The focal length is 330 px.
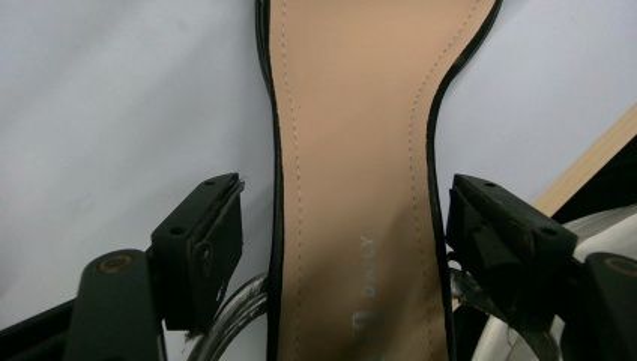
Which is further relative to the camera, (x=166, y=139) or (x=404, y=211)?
(x=166, y=139)

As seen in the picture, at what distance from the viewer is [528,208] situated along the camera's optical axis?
76 millimetres

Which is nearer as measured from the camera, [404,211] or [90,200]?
[404,211]

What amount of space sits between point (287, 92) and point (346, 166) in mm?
30

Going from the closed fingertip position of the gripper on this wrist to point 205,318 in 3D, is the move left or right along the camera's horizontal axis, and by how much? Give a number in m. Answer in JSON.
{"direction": "left", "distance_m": 0.035}

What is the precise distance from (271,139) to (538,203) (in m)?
0.117

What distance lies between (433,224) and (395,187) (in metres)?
0.017

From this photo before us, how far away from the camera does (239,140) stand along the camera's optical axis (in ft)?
0.405

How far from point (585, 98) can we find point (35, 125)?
216mm

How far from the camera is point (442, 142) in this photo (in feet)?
0.436

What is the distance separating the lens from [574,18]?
5.27 inches

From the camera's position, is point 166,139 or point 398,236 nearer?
point 398,236

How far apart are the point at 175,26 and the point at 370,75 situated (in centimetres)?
7.3

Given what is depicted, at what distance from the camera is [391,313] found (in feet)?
0.308

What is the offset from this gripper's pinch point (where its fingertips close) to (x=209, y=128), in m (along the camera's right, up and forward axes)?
(-0.050, 0.027, 0.008)

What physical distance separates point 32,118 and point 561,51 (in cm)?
20.6

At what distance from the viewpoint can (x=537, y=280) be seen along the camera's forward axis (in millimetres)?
66

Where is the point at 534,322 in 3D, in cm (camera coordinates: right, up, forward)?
(4.6, -3.0, 6.9)

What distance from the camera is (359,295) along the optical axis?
0.094 m

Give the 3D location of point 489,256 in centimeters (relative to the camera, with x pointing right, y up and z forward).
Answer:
(4.2, -1.8, 7.9)

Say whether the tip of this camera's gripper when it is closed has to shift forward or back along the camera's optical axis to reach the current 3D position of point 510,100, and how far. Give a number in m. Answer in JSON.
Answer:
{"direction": "forward", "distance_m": 0.021}

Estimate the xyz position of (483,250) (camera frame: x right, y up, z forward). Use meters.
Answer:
(0.041, -0.017, 0.081)

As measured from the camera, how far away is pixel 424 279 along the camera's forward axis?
0.314ft

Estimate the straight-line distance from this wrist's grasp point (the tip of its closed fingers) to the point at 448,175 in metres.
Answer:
0.050

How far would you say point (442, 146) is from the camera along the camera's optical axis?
5.24 inches
